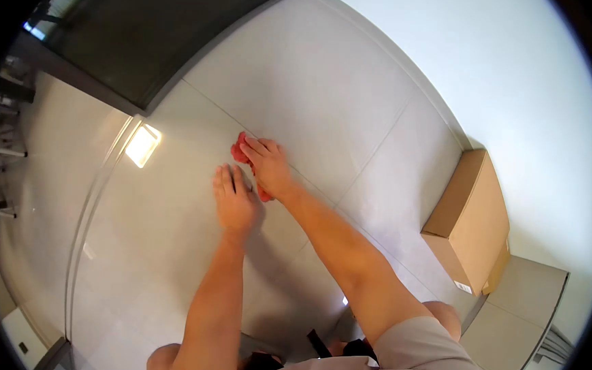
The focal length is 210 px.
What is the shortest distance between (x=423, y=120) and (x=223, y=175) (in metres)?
0.66

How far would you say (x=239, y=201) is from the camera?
0.47 metres

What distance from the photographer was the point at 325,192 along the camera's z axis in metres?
0.55

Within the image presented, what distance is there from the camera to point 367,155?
57.5cm

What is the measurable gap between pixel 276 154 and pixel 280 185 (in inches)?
3.01

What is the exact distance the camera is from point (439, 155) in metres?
0.62

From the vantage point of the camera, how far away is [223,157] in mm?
502

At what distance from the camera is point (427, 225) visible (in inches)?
23.59

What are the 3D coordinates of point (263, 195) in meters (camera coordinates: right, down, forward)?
(-0.079, 0.025, 0.509)

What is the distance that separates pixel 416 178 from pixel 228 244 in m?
0.59

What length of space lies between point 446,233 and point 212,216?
67.6 cm

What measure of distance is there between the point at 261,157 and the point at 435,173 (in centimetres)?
59.7

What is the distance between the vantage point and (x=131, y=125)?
44.3cm

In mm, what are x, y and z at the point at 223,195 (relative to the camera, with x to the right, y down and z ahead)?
(-168, 23, 468)

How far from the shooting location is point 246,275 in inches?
20.05

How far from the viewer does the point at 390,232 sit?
0.59 m

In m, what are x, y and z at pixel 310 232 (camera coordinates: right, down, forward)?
(0.027, 0.088, 0.380)
